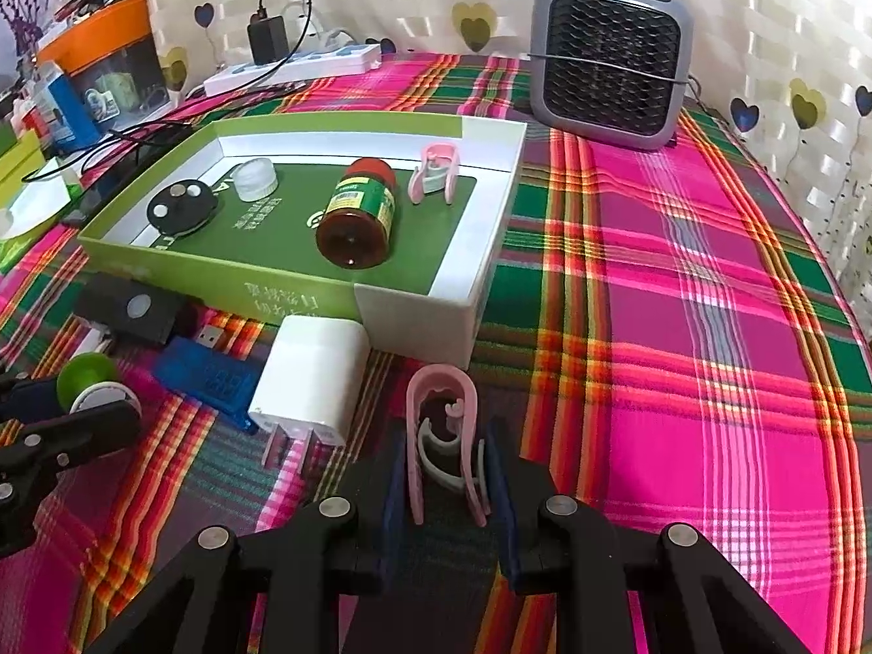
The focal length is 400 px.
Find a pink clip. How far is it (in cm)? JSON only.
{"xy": [439, 168], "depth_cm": 20.7}
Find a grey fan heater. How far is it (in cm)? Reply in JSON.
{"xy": [609, 53], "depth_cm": 21.0}
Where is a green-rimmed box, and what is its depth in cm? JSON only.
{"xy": [240, 242], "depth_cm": 19.6}
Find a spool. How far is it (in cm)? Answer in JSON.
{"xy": [98, 372], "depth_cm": 12.3}
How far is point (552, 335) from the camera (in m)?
0.154
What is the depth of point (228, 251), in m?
0.192
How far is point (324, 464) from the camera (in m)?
0.124
